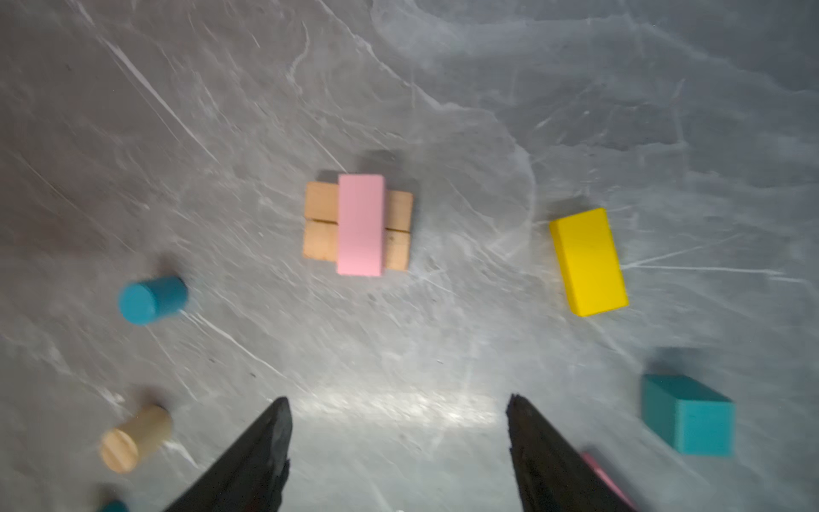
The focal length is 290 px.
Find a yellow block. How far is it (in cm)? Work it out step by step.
Location: (581, 233)
Edge pixels: (576, 214), (601, 312)
Size in pixels = √((601 - 576)² + (312 - 214)²) = 101 px
Physical size ≈ 6.0 cm
Distance = focal length × physical size / size in pixels = 290 × 6.0 / 101 = 17.2 cm
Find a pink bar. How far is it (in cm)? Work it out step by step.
Location: (362, 189)
Edge pixels: (338, 224), (384, 225)
Size in pixels = √((384 - 338)² + (225 - 224)²) = 46 px
Physical size ≈ 3.0 cm
Distance = focal length × physical size / size in pixels = 290 × 3.0 / 46 = 18.9 cm
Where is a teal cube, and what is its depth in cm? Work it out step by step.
Location: (686, 413)
Edge pixels: (685, 454), (689, 378)
Size in pixels = √((689 - 685)² + (454 - 378)²) = 76 px
Physical size ≈ 4.3 cm
Distance = focal length × physical size / size in pixels = 290 × 4.3 / 76 = 16.4 cm
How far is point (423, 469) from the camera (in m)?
0.21
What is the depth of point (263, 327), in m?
0.22
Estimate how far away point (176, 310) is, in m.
0.23
